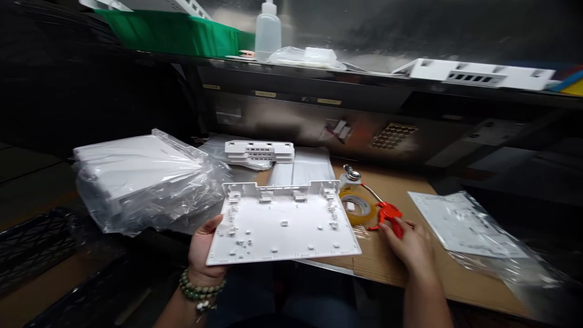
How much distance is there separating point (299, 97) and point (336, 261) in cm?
63.8

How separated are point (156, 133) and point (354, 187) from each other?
0.60 m

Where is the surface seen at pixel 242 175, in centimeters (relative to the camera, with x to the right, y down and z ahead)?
(-18.9, 5.8, 54.9)

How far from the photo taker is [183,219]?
341 mm

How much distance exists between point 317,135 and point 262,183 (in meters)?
0.36

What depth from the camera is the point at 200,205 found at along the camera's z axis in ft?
1.18

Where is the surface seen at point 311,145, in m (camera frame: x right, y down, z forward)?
(0.089, -0.109, 0.656)

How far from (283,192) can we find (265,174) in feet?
0.83

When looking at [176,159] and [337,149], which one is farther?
[337,149]

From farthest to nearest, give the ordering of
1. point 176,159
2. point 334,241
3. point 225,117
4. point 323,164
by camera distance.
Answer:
point 225,117
point 323,164
point 176,159
point 334,241

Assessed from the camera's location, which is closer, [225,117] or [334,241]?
[334,241]

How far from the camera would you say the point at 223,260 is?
7.97 inches

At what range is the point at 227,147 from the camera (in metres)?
0.47

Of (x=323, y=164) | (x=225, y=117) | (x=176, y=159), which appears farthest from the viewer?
(x=225, y=117)

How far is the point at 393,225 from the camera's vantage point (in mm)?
401

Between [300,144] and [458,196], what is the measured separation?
0.62 m

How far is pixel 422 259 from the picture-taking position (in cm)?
27.7

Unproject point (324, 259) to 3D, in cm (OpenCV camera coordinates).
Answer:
(7.3, 27.7, 31.2)

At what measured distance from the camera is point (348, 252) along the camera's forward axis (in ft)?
0.72

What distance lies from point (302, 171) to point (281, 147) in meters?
0.13

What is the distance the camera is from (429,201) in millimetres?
494

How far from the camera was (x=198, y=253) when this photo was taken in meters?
0.20
